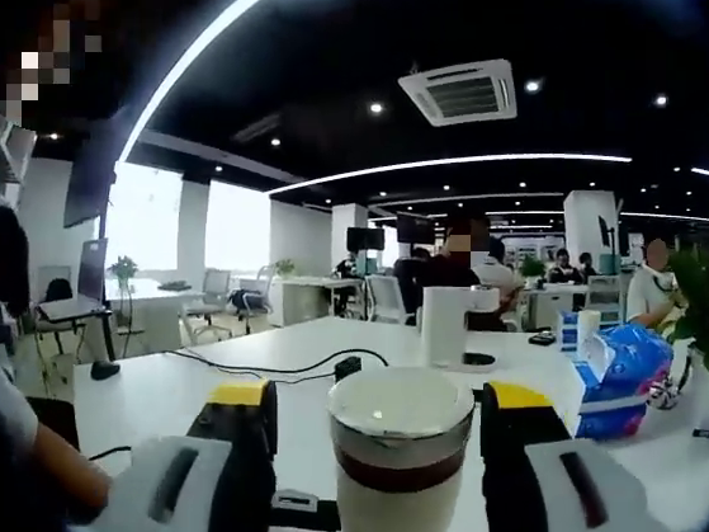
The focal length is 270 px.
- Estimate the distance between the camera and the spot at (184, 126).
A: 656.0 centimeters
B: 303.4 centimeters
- B: 303.4 centimeters
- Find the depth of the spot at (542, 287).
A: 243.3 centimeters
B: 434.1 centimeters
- A: 243.3 centimeters
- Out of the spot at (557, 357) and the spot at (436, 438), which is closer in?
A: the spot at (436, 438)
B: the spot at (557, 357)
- A: the spot at (436, 438)
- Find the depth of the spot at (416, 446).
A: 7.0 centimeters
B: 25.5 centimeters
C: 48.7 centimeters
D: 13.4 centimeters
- A: 7.0 centimeters
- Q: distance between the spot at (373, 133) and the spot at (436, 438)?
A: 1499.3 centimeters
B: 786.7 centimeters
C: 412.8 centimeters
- C: 412.8 centimeters
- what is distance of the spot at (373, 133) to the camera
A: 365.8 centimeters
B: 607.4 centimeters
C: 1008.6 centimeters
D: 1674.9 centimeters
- A: 365.8 centimeters
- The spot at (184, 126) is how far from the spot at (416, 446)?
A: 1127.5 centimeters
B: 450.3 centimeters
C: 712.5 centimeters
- B: 450.3 centimeters
